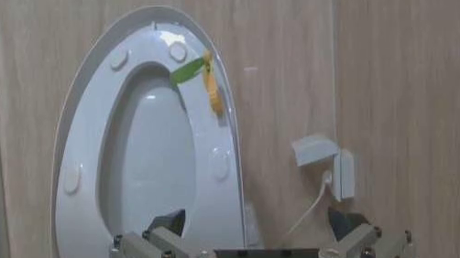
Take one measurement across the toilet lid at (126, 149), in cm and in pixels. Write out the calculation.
Actual span ≈ 36.9 cm
Edge pixels: (54, 155), (237, 140)
Span in the image = √((237 - 54)² + (155 - 140)²) = 184 px
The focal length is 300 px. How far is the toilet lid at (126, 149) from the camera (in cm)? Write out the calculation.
Distance from the camera = focal length · actual span / span in the image = 300 · 36.9 / 184 = 60.2 cm
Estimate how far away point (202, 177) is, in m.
0.577
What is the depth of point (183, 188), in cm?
64.8
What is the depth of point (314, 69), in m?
0.942
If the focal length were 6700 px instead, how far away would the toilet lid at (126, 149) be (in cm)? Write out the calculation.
Distance from the camera = focal length · actual span / span in the image = 6700 · 36.9 / 184 = 1343.6 cm
